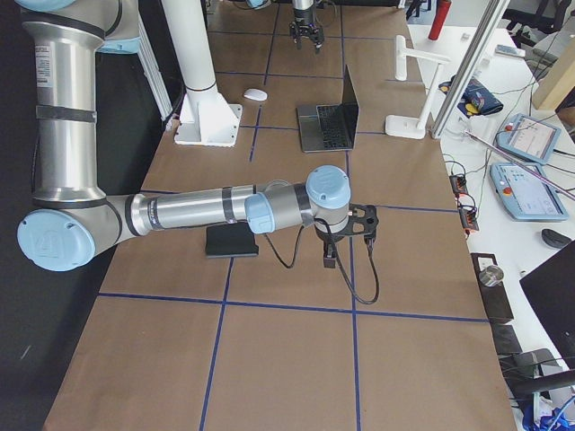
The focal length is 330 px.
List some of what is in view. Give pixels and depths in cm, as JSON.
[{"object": "white computer mouse", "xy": [250, 93], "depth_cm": 159.7}, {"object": "black desk mouse", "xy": [558, 241], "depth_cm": 124.8}, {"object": "metal cup", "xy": [490, 276], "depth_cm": 108.1}, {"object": "aluminium frame post", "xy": [492, 14], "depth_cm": 102.2}, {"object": "silver stick stand", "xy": [526, 167], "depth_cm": 142.6}, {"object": "red cylinder", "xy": [438, 19], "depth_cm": 204.1}]
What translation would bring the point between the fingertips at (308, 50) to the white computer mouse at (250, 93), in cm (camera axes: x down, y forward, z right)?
8.9, 24.6, -26.5
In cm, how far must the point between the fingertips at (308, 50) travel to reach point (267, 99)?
31.8
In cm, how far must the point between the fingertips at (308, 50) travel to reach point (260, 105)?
34.0
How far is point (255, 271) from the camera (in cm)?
108.3
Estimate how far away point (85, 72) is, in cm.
56.1
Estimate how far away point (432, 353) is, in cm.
93.6
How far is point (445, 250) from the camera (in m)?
1.125
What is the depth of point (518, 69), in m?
1.942
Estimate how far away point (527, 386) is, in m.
0.950
